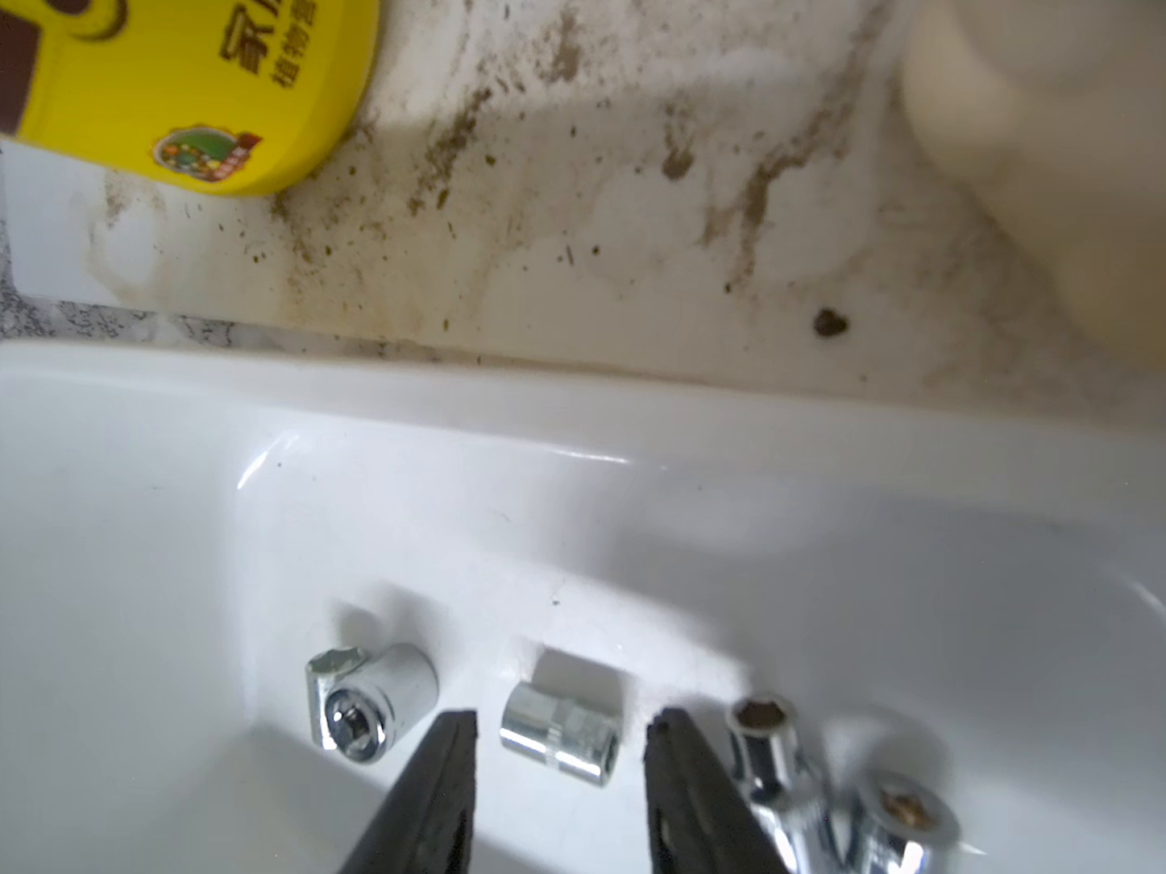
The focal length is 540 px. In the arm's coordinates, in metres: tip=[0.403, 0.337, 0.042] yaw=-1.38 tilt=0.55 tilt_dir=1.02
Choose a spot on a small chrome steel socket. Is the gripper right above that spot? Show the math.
Small chrome steel socket: pixel (558, 735)
Going straight down, the gripper lands at: (599, 671)
Error right in the picture ≈ -0.009 m
Error up in the picture ≈ -0.017 m
Picture right, in the arm's axes = (cos(yaw), sin(yaw)) = (cos(-1.38), sin(-1.38)) = (0.190, -0.982)
Picture up, in the arm's axes = (-sin(yaw), cos(yaw)) = (0.982, 0.190)
Move = error right * picture right + error up * picture up = -0.009 * (0.190, -0.982) + (-0.017) * (0.982, 0.190) = (-0.018, 0.006) m
New position = tip + move = (0.403, 0.337) + (-0.018, 0.006) = (0.385, 0.343) m
Length of the move = sqrt((-0.018)^2 + 0.006^2) = 0.019 m
Lined up (within 0.02 m)? 0.019 < 0.02, so yes
